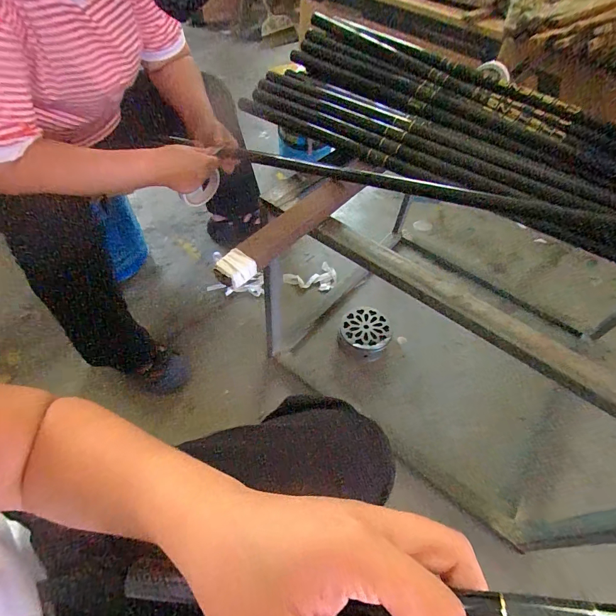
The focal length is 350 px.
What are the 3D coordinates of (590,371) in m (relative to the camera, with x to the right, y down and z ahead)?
(0.313, 0.071, 0.391)

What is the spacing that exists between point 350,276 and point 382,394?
1.193 ft

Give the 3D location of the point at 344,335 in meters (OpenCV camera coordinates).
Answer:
(0.094, 0.073, 0.919)

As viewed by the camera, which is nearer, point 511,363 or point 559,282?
point 511,363

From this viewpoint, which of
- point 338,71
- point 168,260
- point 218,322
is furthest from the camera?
point 168,260

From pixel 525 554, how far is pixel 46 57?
1157mm

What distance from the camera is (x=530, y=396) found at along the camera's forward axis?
848mm

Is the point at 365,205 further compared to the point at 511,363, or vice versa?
the point at 365,205

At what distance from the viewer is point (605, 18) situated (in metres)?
1.06

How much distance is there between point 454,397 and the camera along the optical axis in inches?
35.00

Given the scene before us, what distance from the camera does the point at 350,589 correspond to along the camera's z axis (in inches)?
5.20

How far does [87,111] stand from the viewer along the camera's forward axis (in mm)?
624

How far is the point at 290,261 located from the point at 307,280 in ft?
0.40

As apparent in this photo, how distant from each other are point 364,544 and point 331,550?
0.01 meters

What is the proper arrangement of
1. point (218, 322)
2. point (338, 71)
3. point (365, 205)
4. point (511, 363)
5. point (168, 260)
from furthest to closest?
point (365, 205)
point (168, 260)
point (218, 322)
point (511, 363)
point (338, 71)

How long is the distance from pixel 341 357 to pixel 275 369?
0.18m

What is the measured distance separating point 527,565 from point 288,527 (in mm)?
753

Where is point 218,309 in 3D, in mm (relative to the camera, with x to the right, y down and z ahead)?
(-263, 5, 1034)

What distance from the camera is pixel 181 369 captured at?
2.971 ft

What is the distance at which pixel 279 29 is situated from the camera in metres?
2.05

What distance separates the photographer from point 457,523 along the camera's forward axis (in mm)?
713

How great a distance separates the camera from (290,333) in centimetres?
96.3

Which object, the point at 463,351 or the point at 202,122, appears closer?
the point at 202,122
